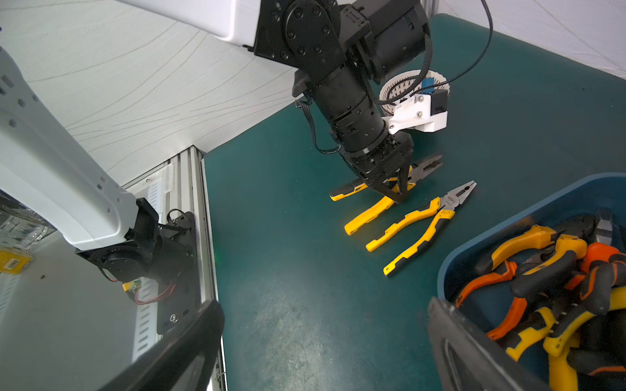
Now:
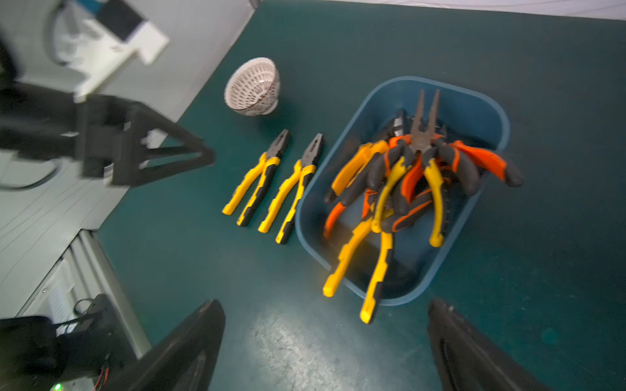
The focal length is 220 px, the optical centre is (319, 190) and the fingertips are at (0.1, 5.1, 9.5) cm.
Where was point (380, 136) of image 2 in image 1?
[567, 228]
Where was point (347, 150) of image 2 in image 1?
[519, 224]
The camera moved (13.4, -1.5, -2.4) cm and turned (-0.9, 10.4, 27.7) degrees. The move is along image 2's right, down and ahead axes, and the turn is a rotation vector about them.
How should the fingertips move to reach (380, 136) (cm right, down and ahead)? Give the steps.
Match in image 1: (567, 228)
Lens distortion: small
Without the rotation = (567, 228) rotated by (0.9, -10.4, -27.7) degrees = (483, 127)
Parallax in x = 483 - 380 = 103 px
Pixels from centre = 483 - 319 = 164 px
Depth = (focal length * move right - pixels from centre * move ahead) / parallax = (220 * 13.4 - 164 * (-2.4)) / 103 = (2948 - (-393.6)) / 103 = 3341.6 / 103 = 32.4 cm
Right of the camera ~ 9.0 cm
Down from the camera ~ -7.4 cm
From the fingertips = (right, down, depth) - fingertips = (9.0, -7.4, 32.4) - (0.1, 5.1, 9.5) = (8.9, -12.5, 22.9) cm
Is that point where the fingertips would close? no
